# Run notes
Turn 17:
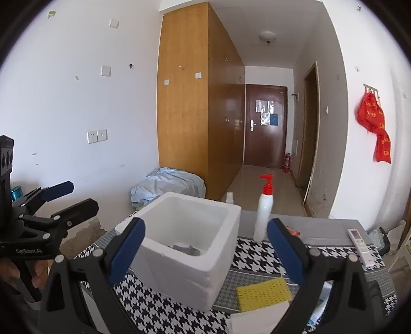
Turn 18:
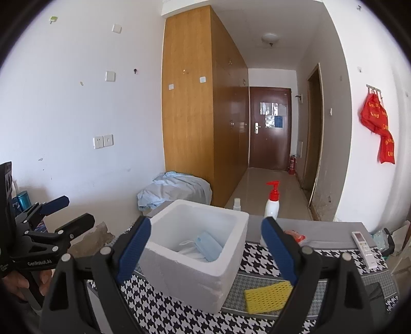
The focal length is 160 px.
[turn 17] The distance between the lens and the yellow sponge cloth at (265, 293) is 238mm.
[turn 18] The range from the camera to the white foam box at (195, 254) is 339mm.
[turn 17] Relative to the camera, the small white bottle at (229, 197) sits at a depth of 443mm.
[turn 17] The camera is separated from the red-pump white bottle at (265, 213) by 379mm.
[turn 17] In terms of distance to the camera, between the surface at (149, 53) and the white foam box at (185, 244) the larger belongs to the surface at (149, 53).
